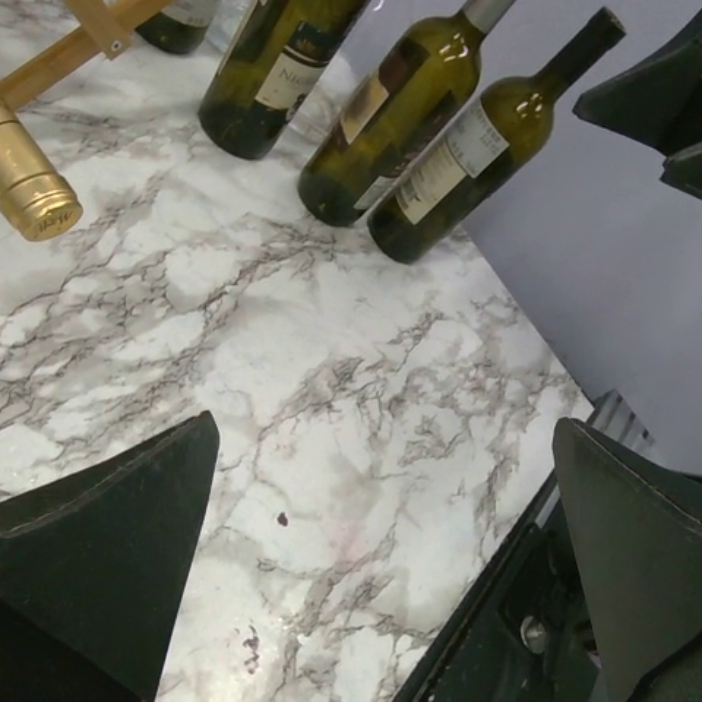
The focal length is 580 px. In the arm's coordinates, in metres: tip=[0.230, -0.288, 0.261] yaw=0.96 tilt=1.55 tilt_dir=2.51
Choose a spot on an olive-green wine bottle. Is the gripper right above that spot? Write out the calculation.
Olive-green wine bottle: at (399, 108)
Going straight down, the gripper lands at: (117, 624)
Error right in the image ≈ 0.070 m
Error up in the image ≈ 0.383 m
Image right, in the arm's axes = (cos(yaw), sin(yaw)) = (cos(0.96), sin(0.96)) = (0.574, 0.819)
Image up, in the arm's axes = (-sin(yaw), cos(yaw)) = (-0.819, 0.574)
Move = error right × image right + error up × image up = 0.070 × (0.574, 0.819) + 0.383 × (-0.819, 0.574) = (-0.273, 0.277) m
Goal = tip + move = (0.230, -0.288) + (-0.273, 0.277) = (-0.043, -0.011) m
Length of the move = √((-0.273)² + 0.277²) = 0.389 m
Lined up (within 0.02 m)? 0.389 ≥ 0.02, so no
